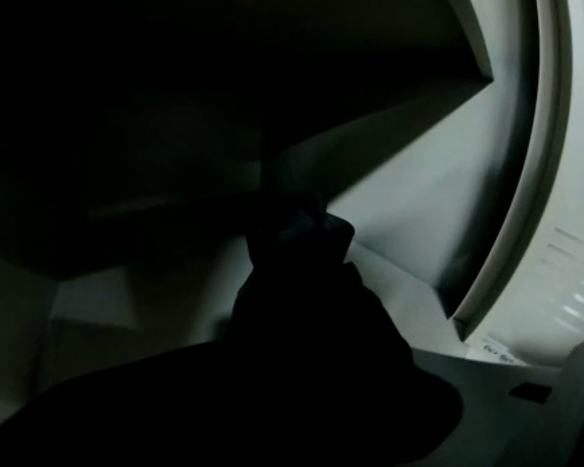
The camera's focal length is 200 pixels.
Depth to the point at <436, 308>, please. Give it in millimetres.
147 millimetres
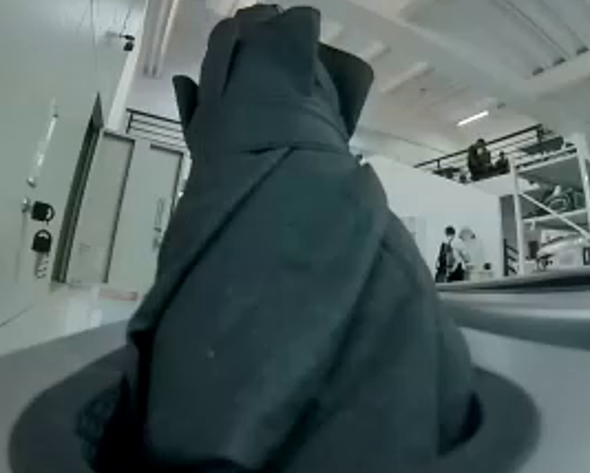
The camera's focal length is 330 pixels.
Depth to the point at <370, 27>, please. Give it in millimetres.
1906 millimetres
